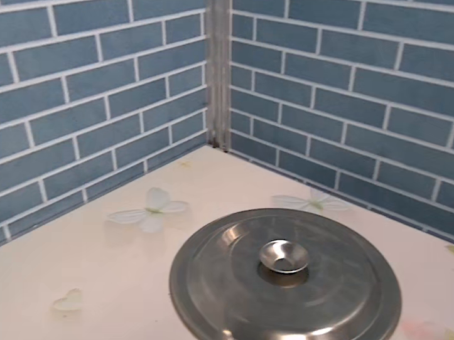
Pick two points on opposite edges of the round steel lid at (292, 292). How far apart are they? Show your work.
Physical size: about 25.6 cm
Opposite edges: (169, 276), (400, 306)
Size in pixels = sqrt((400 - 169)^2 + (306 - 276)^2) = 233 px
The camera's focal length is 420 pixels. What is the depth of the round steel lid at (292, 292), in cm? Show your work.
Distance from the camera = focal length * physical size / size in pixels = 420 * 25.6 / 233 = 46.1 cm
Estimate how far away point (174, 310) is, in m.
0.453
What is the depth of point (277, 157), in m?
0.749
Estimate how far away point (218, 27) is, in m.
0.701
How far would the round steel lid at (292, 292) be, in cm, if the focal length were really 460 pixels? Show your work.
Distance from the camera = focal length * physical size / size in pixels = 460 * 25.6 / 233 = 50.5 cm
